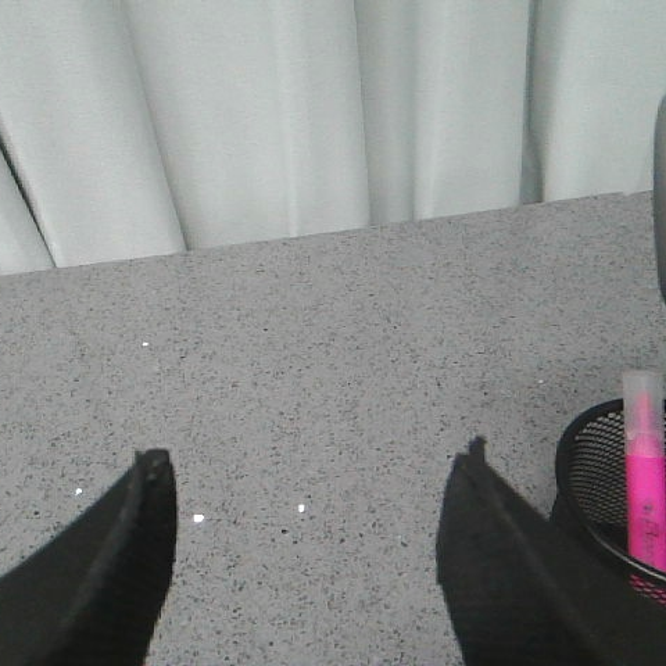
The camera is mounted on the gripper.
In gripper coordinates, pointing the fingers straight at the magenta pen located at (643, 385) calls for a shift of 13.9 cm right and 5.8 cm down.
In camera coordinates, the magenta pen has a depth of 28.4 cm.
